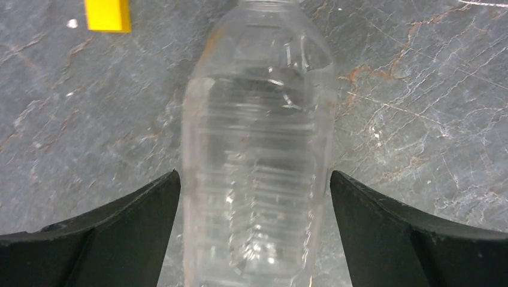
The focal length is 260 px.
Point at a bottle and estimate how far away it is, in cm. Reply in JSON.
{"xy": [260, 101], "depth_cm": 18.6}
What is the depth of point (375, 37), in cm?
17.8
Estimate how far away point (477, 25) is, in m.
0.171
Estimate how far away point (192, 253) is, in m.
0.229
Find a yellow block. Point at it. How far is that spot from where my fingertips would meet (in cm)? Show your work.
Where the fingertips would meet: at (254, 176), depth ≈ 14.9 cm
Yellow block: at (108, 17), depth ≈ 18.0 cm
Forward = object depth - fingertip depth = 18.0 - 14.9 = 3.1 cm
Right of the fingertips ≈ -10.3 cm
Down from the fingertips ≈ -10.7 cm
Total distance = √(forward² + right² + down²) = √(3.1² + (-10.3)² + (-10.7)²) = 15.2 cm
